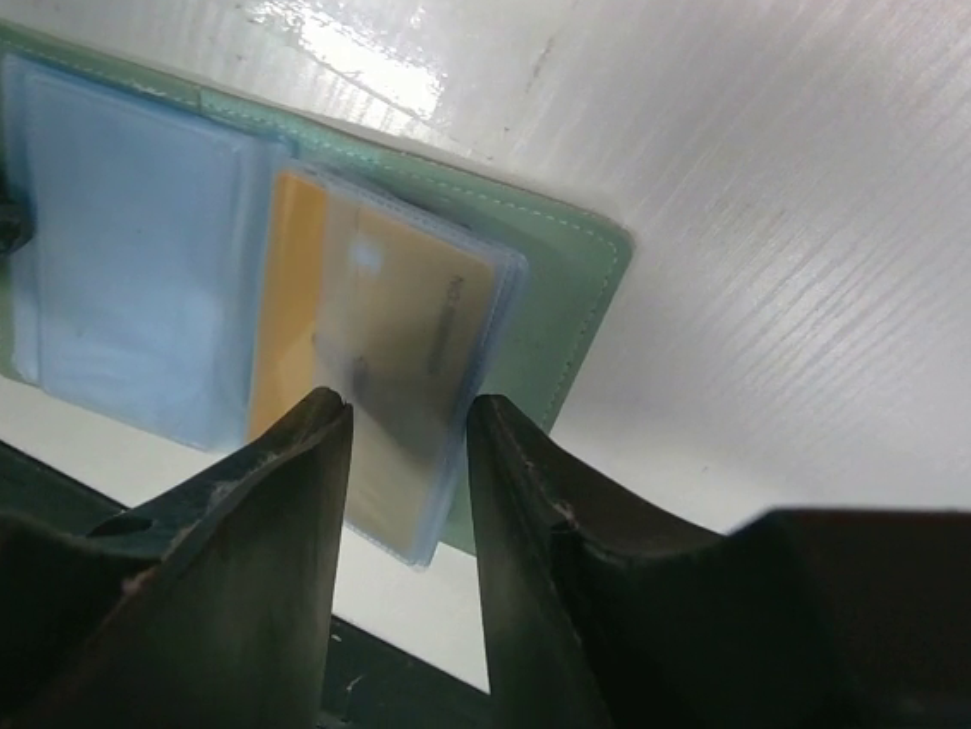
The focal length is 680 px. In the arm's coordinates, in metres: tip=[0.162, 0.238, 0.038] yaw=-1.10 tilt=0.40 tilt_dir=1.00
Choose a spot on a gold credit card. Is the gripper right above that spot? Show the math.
Gold credit card: at (378, 304)
Where the gripper would land: (419, 366)
Error right in the picture: about -0.010 m
Error up in the picture: about 0.015 m
Picture right, in the arm's axes = (cos(yaw), sin(yaw)) = (cos(-1.10), sin(-1.10)) = (0.454, -0.891)
Picture up, in the arm's axes = (-sin(yaw), cos(yaw)) = (0.891, 0.454)
Move = error right * picture right + error up * picture up = -0.010 * (0.454, -0.891) + 0.015 * (0.891, 0.454) = (0.009, 0.016) m
New position = tip + move = (0.162, 0.238) + (0.009, 0.016) = (0.171, 0.254) m
Length of the move = sqrt(0.009^2 + 0.016^2) = 0.018 m
Lined up (within 0.02 m)? 0.018 < 0.02, so yes
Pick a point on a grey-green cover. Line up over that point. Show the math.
Grey-green cover: at (577, 251)
Where the gripper would land: (419, 366)
Error right in the picture: about 0.033 m
Error up in the picture: about 0.029 m
Picture right, in the arm's axes = (cos(yaw), sin(yaw)) = (cos(-1.10), sin(-1.10)) = (0.454, -0.891)
Picture up, in the arm's axes = (-sin(yaw), cos(yaw)) = (0.891, 0.454)
Move = error right * picture right + error up * picture up = 0.033 * (0.454, -0.891) + 0.029 * (0.891, 0.454) = (0.041, -0.016) m
New position = tip + move = (0.162, 0.238) + (0.041, -0.016) = (0.203, 0.222) m
Length of the move = sqrt(0.041^2 + (-0.016)^2) = 0.044 m
Lined up already (within 0.02 m)? 0.044 >= 0.02, so no
